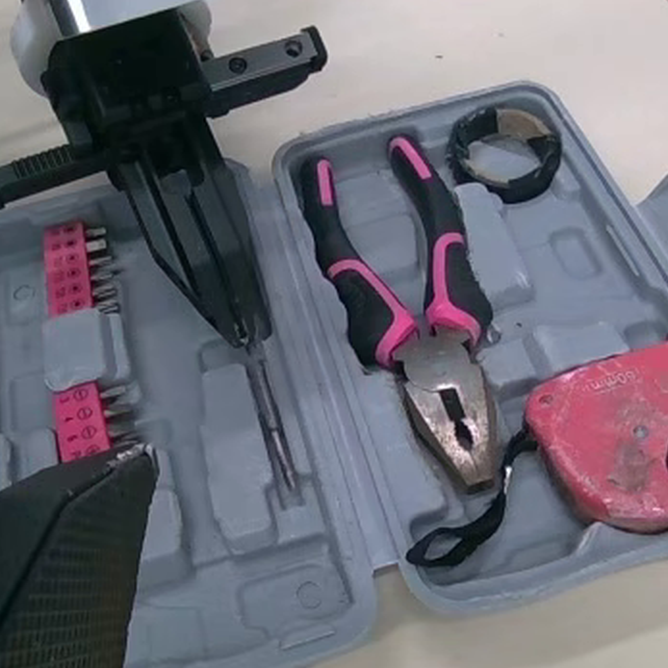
The width across the black tape roll works out to 0.044 m.
Between the black tape roll and the pliers at 449,405, the object deeper in the scene is the black tape roll.
Taking depth into account, the black tape roll at 484,124 and the pliers at 449,405 are 0.134 m apart.
